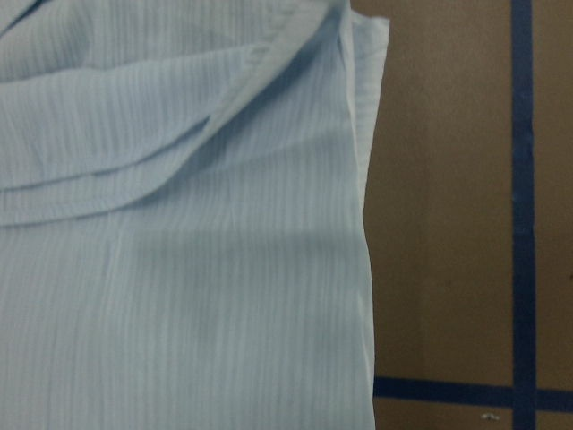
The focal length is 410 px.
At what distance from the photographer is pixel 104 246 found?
0.23m

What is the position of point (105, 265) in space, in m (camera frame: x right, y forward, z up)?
(-0.098, 0.224, -0.028)

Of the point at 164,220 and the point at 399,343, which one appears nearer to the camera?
the point at 399,343

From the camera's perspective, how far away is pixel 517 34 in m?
0.21

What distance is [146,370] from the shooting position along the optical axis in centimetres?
21.1

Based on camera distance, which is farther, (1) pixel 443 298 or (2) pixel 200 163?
(2) pixel 200 163

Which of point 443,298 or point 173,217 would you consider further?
point 173,217

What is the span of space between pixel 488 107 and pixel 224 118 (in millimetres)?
135

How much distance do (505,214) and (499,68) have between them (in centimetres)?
7.3

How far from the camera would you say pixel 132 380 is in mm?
212

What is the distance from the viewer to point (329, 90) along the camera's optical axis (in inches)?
8.15

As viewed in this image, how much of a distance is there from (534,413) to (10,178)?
29.9cm

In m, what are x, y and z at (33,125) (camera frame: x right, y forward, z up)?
(-0.147, 0.238, 0.051)

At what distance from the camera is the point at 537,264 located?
0.20m

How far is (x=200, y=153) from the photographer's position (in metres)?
0.22

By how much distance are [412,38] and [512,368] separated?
0.17 meters

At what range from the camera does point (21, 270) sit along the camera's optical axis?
0.757 ft

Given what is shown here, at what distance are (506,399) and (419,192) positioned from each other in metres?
0.10

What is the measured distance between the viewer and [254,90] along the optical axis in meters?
0.22

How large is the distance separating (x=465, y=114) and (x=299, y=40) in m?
0.09

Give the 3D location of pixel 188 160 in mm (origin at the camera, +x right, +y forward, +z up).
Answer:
(-53, 223, 28)
